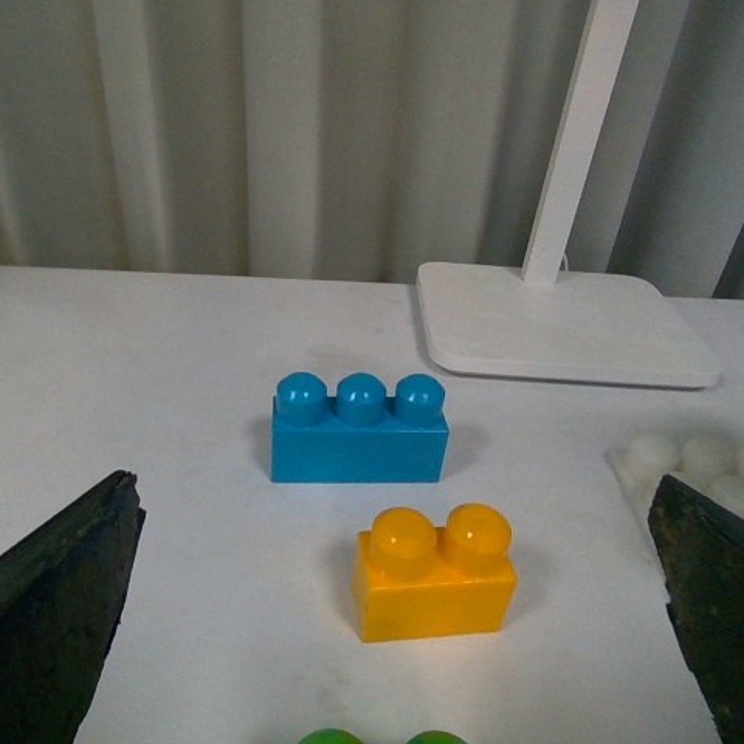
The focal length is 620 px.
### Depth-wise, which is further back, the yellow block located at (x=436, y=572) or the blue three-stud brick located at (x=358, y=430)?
The blue three-stud brick is further.

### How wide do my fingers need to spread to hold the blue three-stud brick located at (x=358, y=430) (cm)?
Around 6.4 cm, I'd say.

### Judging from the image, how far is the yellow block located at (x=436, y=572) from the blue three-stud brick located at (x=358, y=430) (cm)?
9.9 cm

